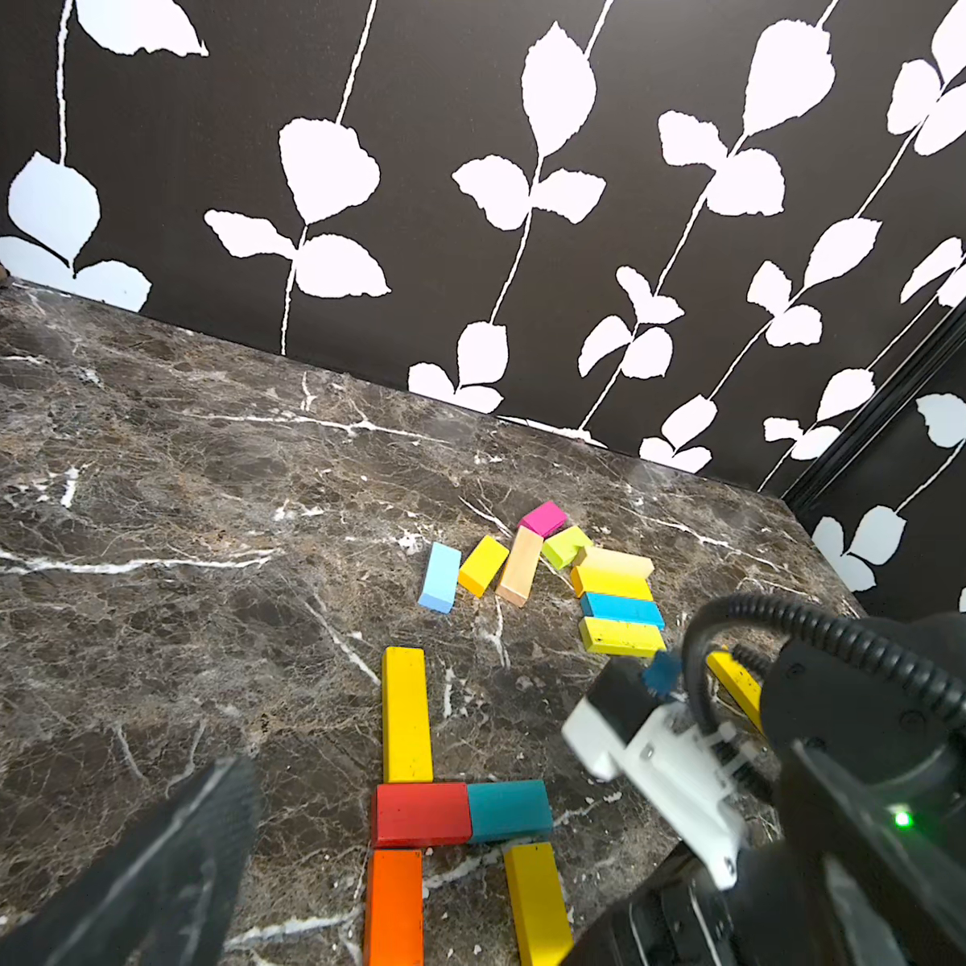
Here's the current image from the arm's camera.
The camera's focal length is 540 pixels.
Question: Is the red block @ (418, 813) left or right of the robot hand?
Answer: It's left for the red block @ (418, 813).

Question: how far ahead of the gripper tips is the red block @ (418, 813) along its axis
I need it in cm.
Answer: 14.6 cm or so.

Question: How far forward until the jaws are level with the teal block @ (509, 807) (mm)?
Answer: Close to 164 mm.

